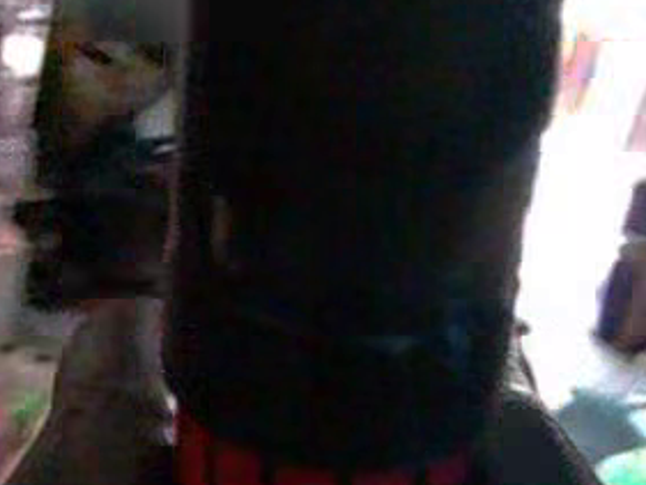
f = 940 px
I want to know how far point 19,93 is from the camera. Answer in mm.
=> It's 702 millimetres away.
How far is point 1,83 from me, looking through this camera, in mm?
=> Depth: 661 millimetres.
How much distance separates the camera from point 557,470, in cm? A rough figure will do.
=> About 7 centimetres from the camera.
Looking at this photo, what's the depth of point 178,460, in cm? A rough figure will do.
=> Looks like 6 centimetres.
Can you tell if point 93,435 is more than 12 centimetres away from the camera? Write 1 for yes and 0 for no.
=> 0
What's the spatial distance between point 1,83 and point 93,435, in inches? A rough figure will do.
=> Around 25 inches, point to point.
